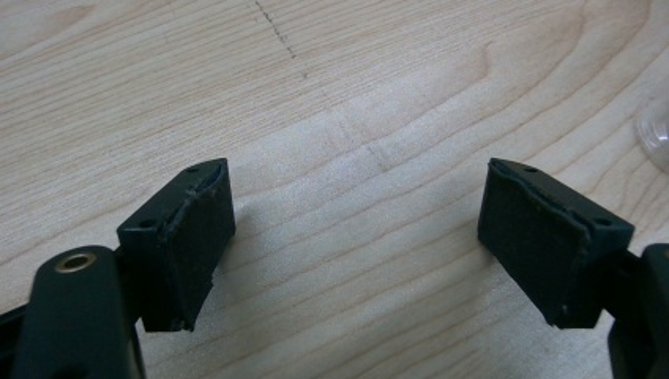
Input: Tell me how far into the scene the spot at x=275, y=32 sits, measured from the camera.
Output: 13.5cm
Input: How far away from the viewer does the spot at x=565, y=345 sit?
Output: 9.0cm
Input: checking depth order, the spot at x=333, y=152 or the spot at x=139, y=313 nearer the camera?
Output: The spot at x=139, y=313
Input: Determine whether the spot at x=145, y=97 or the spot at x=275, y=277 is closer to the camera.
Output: The spot at x=275, y=277
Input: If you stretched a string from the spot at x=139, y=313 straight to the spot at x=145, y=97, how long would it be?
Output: 8.3cm
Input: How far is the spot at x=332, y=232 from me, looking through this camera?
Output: 10.1cm
